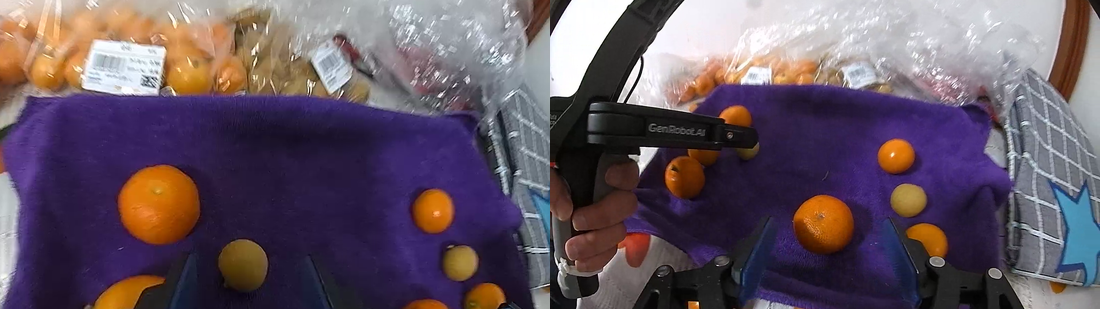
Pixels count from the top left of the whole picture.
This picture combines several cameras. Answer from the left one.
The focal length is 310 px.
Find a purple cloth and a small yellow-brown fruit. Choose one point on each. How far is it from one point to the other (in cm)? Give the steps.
Purple cloth: at (305, 155), depth ≈ 20.7 cm
Small yellow-brown fruit: at (243, 265), depth ≈ 14.4 cm
Gap in the image plane ≈ 7.1 cm
Depth gap = 20.7 - 14.4 = 6.3 cm
Total distance = √(gap in the image plane² + depth gap²) = √(7.1² + 6.3²) = 9.5 cm
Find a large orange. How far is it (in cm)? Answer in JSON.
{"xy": [159, 204], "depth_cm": 13.9}
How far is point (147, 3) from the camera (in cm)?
19.4
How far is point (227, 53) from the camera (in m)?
0.213
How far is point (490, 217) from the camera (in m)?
0.201
